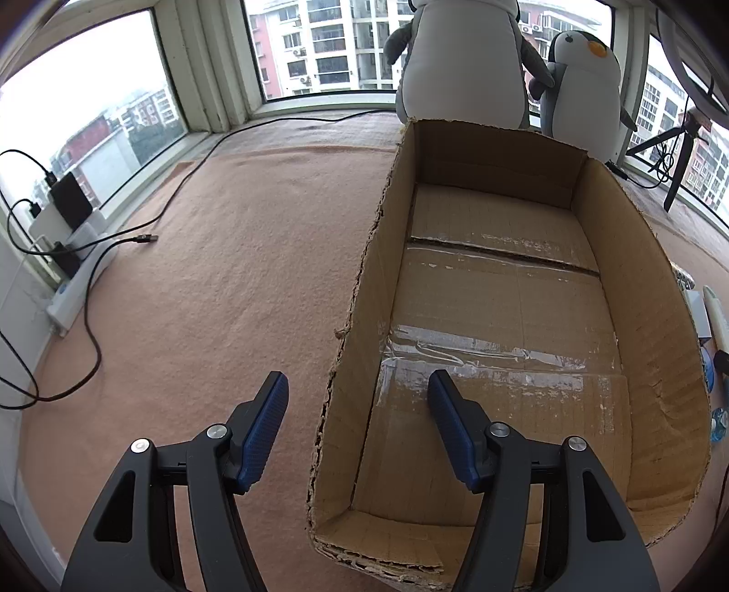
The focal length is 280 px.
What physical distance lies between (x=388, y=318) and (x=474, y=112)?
28.2 centimetres

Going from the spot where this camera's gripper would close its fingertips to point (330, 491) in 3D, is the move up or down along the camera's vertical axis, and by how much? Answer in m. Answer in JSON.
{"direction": "down", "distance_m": 0.019}

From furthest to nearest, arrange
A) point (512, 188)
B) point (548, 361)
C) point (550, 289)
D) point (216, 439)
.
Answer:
point (512, 188) → point (550, 289) → point (548, 361) → point (216, 439)

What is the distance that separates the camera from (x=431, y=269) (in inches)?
6.61

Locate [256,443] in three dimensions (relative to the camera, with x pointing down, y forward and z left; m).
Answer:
(0.045, 0.078, 0.033)

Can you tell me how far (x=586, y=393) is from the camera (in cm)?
11.0

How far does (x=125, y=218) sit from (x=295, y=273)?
1.025 feet

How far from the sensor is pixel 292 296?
0.560 ft

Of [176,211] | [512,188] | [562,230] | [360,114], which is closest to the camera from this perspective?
[562,230]

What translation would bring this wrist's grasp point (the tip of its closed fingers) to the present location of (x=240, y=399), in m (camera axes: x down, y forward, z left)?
(0.017, 0.004, 0.064)

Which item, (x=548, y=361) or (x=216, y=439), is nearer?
(x=216, y=439)

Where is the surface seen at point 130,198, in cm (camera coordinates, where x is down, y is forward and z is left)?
(-15.3, 28.7, 33.7)

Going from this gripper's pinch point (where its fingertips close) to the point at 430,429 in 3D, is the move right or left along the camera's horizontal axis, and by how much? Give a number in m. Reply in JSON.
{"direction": "right", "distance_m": 0.032}

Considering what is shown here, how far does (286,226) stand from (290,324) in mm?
92

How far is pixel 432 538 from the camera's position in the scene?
80mm

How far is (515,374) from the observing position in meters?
0.124

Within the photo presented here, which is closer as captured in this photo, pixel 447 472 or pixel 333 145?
pixel 447 472

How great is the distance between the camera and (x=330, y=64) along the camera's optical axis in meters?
0.362

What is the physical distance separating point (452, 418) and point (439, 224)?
143 millimetres

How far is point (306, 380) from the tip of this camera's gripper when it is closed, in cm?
2.9

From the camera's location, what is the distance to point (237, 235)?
212 millimetres

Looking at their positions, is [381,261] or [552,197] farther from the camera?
[552,197]

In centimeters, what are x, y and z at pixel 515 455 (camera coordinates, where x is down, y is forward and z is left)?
(4.2, 6.1, -4.3)

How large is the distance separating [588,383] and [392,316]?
122mm

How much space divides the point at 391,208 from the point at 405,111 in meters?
0.262

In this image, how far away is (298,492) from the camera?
0.106m

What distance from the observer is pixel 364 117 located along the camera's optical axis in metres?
0.367
